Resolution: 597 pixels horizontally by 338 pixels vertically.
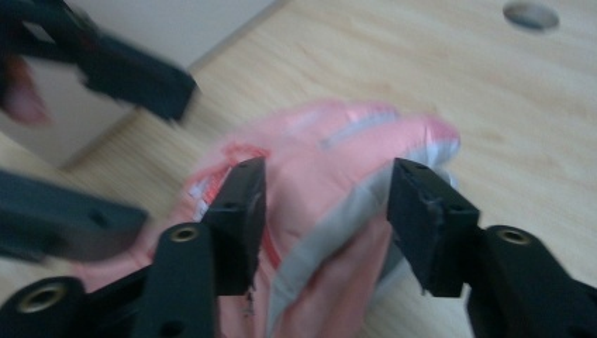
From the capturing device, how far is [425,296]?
0.170 metres

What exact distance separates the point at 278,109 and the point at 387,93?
0.298ft

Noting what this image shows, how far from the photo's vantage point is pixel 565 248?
18.1 cm

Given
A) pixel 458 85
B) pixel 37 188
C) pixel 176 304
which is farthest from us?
pixel 458 85

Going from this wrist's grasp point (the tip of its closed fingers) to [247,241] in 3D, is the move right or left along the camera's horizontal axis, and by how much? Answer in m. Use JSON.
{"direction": "left", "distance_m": 0.021}

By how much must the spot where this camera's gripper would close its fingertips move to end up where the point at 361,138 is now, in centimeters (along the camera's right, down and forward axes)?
(1.6, -1.8, 0.9)

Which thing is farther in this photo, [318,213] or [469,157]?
[469,157]

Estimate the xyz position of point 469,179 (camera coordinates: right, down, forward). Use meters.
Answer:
(0.117, 0.007, 0.207)

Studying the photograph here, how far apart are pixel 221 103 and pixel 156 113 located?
0.400 feet

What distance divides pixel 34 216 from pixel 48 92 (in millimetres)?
165

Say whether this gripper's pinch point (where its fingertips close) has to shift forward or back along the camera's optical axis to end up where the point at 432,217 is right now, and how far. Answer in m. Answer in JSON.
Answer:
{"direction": "back", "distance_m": 0.042}

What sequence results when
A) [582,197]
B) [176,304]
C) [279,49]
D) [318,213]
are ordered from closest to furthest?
[176,304] → [318,213] → [582,197] → [279,49]

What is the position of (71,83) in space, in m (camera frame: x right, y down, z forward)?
(-0.146, -0.055, 0.196)

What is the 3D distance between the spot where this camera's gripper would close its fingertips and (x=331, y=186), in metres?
0.007

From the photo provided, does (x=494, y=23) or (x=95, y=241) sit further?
(x=494, y=23)

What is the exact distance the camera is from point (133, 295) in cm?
6.4

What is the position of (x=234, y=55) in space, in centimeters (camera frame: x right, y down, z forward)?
(-5.8, -10.4, 28.1)

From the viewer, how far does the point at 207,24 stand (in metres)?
0.259

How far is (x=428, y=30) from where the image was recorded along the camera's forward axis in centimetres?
29.1

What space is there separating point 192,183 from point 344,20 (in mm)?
250

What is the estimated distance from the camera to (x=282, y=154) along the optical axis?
4.66 inches

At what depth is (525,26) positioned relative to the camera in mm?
290

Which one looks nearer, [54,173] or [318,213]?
[318,213]

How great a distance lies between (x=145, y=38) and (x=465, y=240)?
9.39 inches

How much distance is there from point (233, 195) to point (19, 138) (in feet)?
0.646

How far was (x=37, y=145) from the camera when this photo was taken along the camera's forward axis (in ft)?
0.654

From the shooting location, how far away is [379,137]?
121mm
